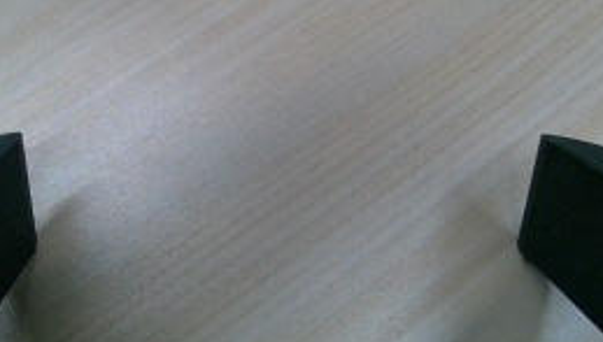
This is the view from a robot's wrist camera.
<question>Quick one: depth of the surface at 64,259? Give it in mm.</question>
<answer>84 millimetres</answer>
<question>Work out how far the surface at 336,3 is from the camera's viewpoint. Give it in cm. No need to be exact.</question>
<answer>11 centimetres</answer>
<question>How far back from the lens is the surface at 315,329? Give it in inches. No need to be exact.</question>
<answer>3 inches</answer>
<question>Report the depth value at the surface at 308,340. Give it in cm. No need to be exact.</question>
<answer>9 centimetres</answer>
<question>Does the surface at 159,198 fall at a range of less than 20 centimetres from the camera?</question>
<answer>yep</answer>
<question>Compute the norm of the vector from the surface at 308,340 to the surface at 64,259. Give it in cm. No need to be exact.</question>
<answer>4 centimetres</answer>
